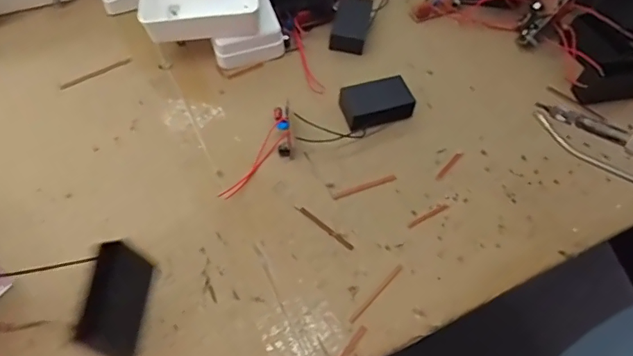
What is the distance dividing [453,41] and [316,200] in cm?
18.9

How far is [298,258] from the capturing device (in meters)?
0.318

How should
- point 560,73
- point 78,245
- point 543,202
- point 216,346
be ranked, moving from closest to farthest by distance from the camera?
point 216,346, point 78,245, point 543,202, point 560,73

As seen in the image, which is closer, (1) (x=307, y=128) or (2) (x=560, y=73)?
(1) (x=307, y=128)

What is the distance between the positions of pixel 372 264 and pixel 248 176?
103mm

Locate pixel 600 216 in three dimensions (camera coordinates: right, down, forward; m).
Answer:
(0.184, 0.025, 0.339)

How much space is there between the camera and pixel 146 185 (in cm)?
34.1

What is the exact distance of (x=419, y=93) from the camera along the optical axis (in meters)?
0.398

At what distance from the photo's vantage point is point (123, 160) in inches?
13.81

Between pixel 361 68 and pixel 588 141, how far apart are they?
0.178 meters

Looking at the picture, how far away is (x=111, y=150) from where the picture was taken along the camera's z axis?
35.4cm

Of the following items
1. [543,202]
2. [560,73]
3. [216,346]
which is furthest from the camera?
[560,73]

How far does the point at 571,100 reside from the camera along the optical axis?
15.54 inches

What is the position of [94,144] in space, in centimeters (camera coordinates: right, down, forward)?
(-16.1, -2.4, 35.6)

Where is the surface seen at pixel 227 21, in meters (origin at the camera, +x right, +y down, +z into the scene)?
(-0.067, -0.116, 0.370)

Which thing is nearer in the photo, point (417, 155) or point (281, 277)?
point (281, 277)

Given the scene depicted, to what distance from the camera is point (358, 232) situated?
328 mm

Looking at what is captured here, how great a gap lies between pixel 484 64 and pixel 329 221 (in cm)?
19.1

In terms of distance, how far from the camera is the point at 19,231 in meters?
0.314

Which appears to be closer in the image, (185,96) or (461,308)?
(461,308)

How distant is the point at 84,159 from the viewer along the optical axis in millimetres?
349

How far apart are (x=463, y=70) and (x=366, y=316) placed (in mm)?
216

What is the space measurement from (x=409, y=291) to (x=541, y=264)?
3.44 inches
